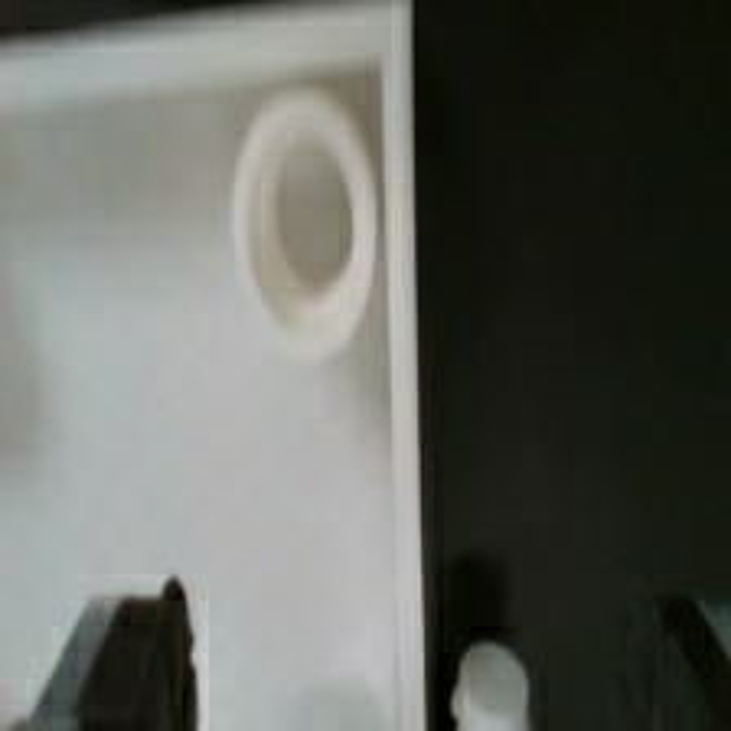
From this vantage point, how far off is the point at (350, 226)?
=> Its depth is about 5.6 in.
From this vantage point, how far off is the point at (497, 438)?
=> Its depth is about 6.0 in.
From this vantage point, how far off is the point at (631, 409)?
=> Its depth is about 5.9 in.
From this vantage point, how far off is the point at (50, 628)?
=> Its depth is about 6.6 in.
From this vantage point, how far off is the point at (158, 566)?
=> Its depth is about 6.4 in.
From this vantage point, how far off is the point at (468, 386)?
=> Its depth is about 5.9 in.
